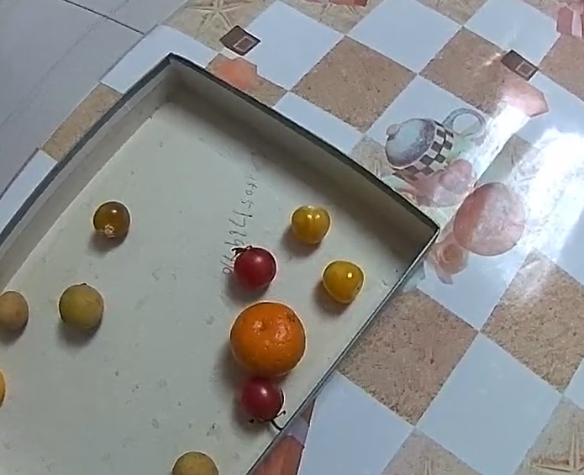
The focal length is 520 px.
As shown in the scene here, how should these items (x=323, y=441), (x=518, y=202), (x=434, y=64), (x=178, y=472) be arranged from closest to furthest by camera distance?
(x=178, y=472)
(x=323, y=441)
(x=518, y=202)
(x=434, y=64)

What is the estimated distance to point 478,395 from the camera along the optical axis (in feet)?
0.88

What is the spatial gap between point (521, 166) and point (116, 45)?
108.7 centimetres

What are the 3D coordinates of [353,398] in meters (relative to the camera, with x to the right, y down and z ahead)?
(0.034, 0.089, 0.275)

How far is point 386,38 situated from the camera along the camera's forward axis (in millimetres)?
365

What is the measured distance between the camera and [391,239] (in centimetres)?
30.3

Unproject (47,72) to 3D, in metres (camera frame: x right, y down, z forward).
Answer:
(-0.603, -0.430, 1.143)

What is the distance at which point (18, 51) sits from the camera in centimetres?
119.1

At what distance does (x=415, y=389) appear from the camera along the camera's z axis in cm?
27.3

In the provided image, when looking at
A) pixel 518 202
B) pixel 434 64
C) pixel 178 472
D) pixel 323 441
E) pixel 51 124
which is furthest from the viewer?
pixel 51 124

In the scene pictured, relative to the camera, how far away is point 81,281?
0.31 meters

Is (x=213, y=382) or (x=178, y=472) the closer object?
(x=178, y=472)

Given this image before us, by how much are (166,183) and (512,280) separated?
0.732ft

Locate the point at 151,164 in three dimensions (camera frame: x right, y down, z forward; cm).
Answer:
(-9.3, -5.0, 33.4)

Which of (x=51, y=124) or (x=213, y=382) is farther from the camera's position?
(x=51, y=124)

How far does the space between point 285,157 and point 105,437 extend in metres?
0.20

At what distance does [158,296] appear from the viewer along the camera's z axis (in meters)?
0.30

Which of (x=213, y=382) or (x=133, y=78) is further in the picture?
(x=133, y=78)

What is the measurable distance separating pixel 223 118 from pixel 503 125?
189 millimetres

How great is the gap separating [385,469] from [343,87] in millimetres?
248

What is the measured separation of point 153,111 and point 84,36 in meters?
1.02

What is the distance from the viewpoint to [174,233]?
0.31 m

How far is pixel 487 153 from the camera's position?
0.32 metres
